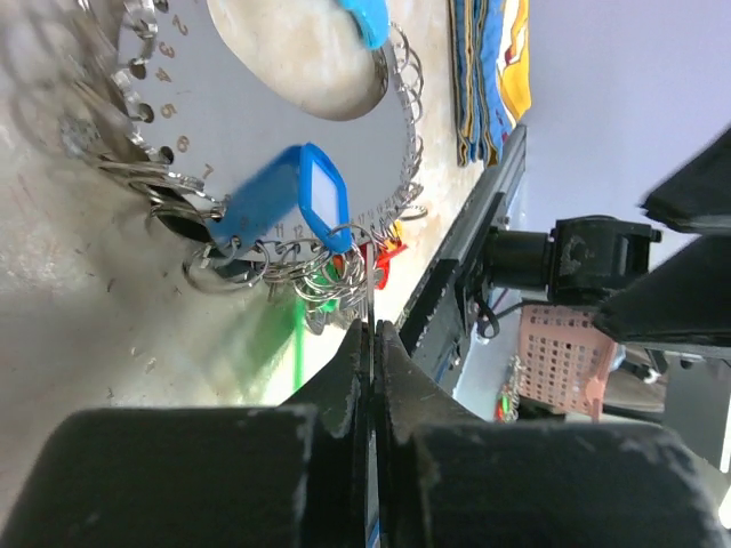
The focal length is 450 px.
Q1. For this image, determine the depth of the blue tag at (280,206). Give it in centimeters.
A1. 13.5 centimeters, roughly.

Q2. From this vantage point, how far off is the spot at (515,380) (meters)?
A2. Roughly 0.880 meters.

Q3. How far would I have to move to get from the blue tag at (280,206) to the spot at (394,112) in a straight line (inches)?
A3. It comes to 4.6 inches.

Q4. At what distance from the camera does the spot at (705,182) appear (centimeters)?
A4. Estimated at 10.7 centimeters.

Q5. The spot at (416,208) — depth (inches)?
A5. 11.5 inches, roughly.

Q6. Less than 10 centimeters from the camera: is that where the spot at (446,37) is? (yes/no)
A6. No.

